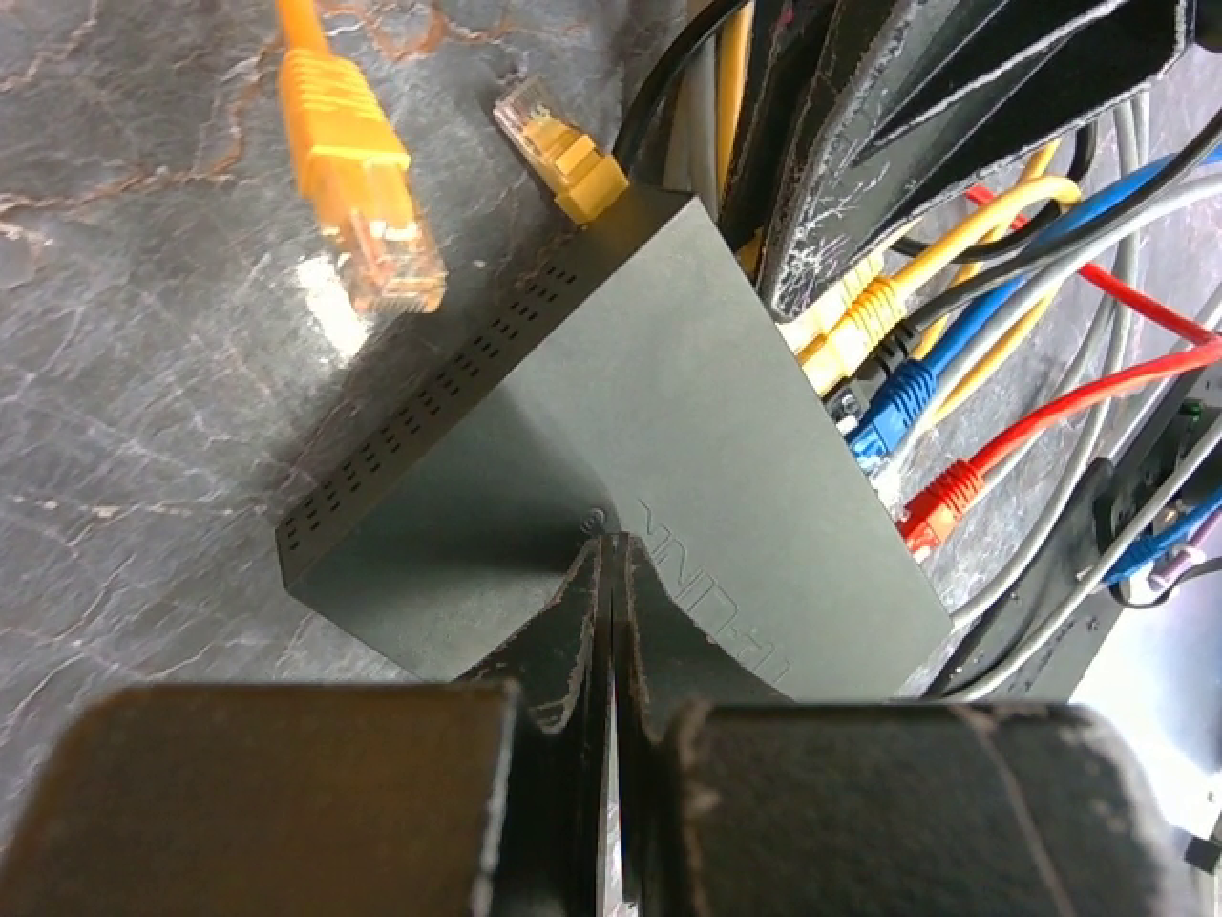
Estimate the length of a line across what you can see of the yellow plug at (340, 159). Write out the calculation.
Actual span: about 1.4 cm
Endpoints: (297, 173), (399, 141)
Apparent span = sqrt((399 - 297)^2 + (173 - 141)^2) = 107 px
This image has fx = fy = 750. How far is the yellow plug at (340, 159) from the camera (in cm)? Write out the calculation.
Depth = focal length * actual span / apparent span = 750 * 1.4 / 107 = 9.8 cm
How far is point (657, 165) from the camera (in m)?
0.184
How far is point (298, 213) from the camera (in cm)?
13.9
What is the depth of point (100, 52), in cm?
11.7
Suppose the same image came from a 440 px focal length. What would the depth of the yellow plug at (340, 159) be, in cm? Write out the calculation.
Depth = focal length * actual span / apparent span = 440 * 1.4 / 107 = 5.8 cm
